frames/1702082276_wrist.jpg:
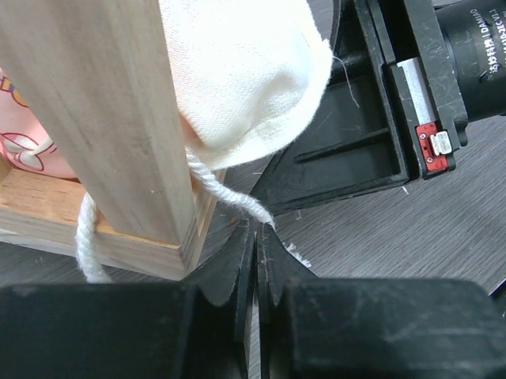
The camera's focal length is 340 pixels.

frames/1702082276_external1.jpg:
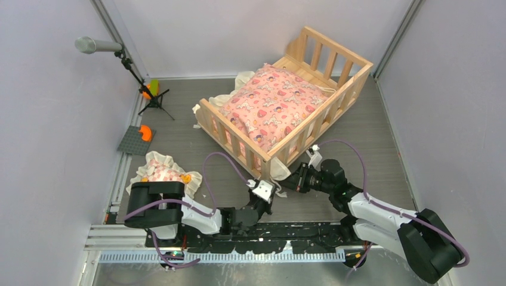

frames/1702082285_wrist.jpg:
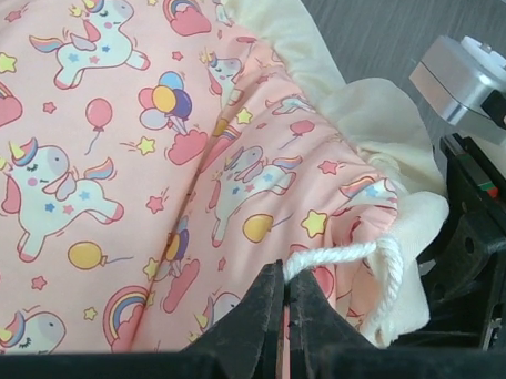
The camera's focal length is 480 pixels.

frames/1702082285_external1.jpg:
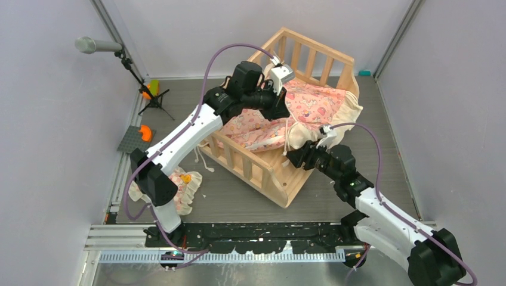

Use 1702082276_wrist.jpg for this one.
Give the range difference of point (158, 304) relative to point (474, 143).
-28.5 centimeters.
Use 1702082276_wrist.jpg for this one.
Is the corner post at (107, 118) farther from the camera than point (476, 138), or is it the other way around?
Point (476, 138).
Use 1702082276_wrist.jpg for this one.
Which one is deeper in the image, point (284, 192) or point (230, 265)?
Point (284, 192).
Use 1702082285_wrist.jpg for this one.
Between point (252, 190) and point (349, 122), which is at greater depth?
Point (349, 122).
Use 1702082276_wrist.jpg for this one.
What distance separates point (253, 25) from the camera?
9.6 centimeters.
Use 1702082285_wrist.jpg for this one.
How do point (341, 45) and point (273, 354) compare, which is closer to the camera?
Point (273, 354).
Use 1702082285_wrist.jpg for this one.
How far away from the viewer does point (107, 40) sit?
28.1 centimeters.
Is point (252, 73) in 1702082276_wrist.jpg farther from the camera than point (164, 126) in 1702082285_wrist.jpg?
No.
